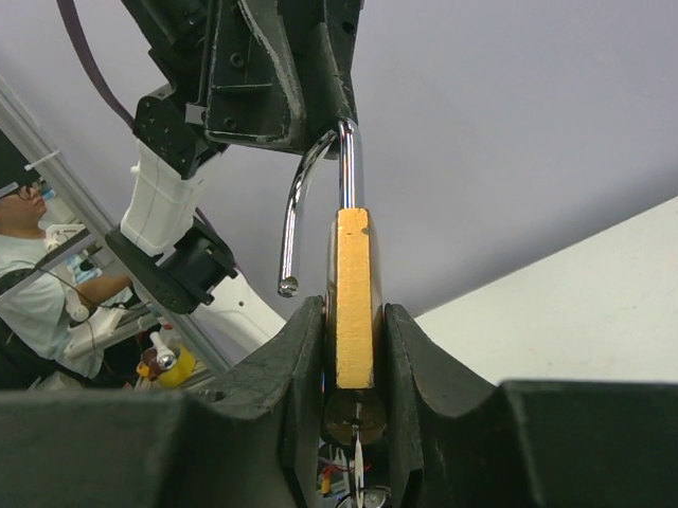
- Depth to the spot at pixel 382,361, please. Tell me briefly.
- It's roughly 121 millimeters from the lens.
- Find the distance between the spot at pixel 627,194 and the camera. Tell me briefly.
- Roughly 832 millimeters.
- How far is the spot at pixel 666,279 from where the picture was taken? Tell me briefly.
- It's roughly 657 millimeters from the lens.
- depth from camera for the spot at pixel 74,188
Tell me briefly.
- The camera is 707 millimeters from the spot at pixel 74,188.
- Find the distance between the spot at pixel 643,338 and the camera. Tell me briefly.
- Estimated at 600 millimeters.
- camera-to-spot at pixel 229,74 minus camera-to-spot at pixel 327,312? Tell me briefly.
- About 91 millimeters further away.
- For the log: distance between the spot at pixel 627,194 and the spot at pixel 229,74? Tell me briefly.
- The distance is about 853 millimeters.
